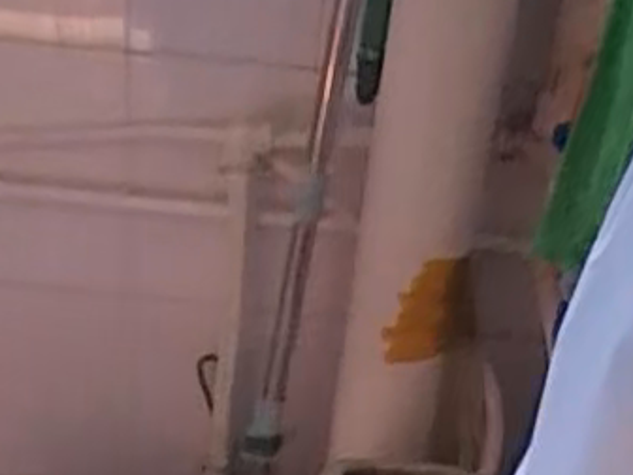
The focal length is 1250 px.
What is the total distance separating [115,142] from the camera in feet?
4.465

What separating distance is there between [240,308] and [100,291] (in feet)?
0.544

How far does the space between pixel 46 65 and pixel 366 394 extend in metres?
0.492

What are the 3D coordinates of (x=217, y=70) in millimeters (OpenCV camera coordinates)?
(-102, -170, 1294)

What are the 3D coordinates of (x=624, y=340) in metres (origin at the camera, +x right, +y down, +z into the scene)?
(0.108, 0.036, 0.443)

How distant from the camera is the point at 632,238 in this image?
424mm

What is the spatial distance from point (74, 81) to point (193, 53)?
0.153 m

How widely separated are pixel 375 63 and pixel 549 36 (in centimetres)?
16.6

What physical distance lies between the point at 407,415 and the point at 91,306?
40.7 centimetres

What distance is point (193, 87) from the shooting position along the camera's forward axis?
1.309m

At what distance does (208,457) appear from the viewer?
1.528 meters

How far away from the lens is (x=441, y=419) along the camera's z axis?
1.316 m

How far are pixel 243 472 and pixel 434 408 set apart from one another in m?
0.285

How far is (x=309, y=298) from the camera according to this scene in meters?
1.452

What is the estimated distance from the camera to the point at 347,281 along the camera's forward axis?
1.467 m

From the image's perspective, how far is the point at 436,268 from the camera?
1222mm

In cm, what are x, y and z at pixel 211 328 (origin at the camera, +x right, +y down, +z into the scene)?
(-12.3, 10.8, 146.6)

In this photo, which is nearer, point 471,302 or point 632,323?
point 632,323

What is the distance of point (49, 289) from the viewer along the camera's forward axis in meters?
1.451
